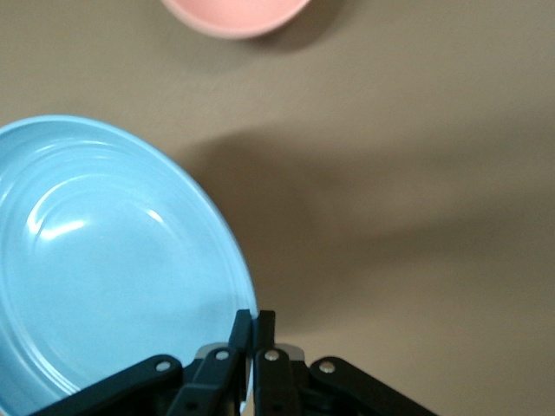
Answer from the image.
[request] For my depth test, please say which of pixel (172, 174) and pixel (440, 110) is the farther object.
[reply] pixel (440, 110)
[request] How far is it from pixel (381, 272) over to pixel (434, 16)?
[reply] 8.5 inches
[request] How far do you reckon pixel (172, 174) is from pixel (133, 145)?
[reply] 0.8 inches
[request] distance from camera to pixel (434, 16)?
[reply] 10.0 inches
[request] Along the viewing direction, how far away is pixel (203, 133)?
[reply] 12.1 inches
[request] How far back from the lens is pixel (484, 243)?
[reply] 11.5 inches
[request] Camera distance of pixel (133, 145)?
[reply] 5.6 inches
